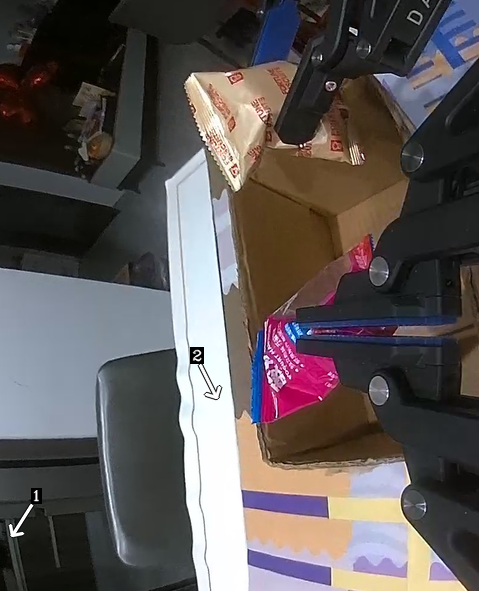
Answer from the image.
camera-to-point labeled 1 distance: 209 cm
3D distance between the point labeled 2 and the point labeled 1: 297 cm
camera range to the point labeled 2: 51 cm
